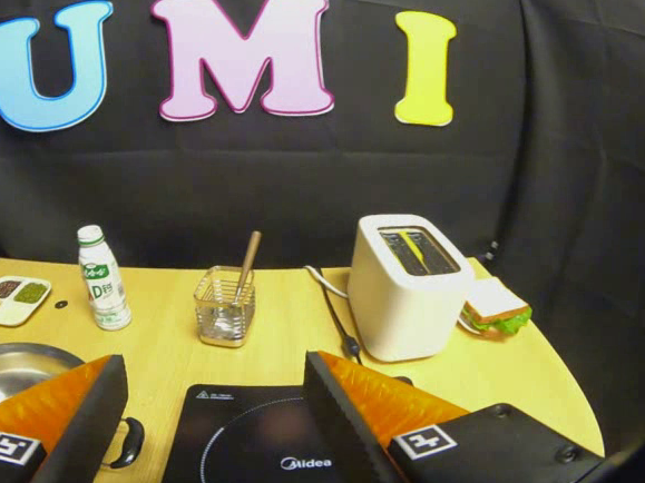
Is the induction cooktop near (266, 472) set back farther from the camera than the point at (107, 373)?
Yep.

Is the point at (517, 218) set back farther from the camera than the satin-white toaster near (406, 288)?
Yep.

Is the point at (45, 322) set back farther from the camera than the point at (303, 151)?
Nope.

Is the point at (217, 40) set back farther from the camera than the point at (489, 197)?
Nope.

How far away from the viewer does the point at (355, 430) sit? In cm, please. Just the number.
9.3

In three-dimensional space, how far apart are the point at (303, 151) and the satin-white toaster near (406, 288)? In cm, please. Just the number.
47.2

